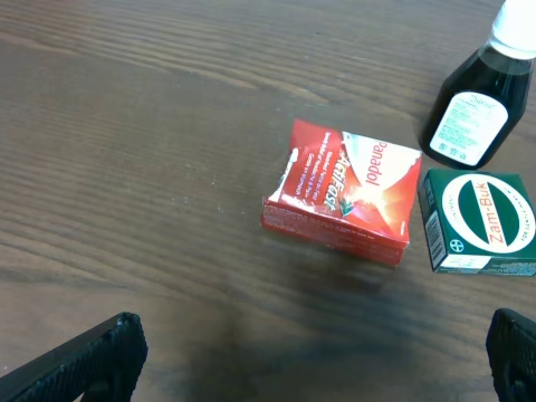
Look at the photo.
between the white cap at (529, 18) and the green Zam-Buk box at (485, 230), the one farther from the fingertips is the white cap.
If the robot picked up the red Panadol box at (341, 202), it would carry it to the green Zam-Buk box at (485, 230) by moving it to the right in the frame.
the on-screen vertical direction for getting the red Panadol box at (341, 202) to the white cap at (529, 18) is up
